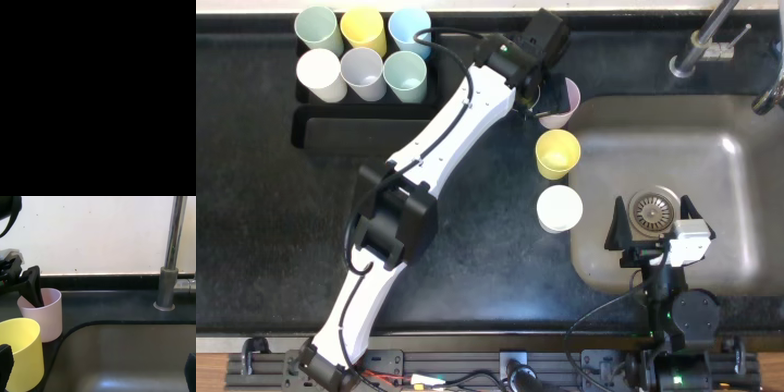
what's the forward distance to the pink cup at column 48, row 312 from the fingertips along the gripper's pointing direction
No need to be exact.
18 centimetres.
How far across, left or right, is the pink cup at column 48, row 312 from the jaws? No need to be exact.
Left by 9 centimetres.
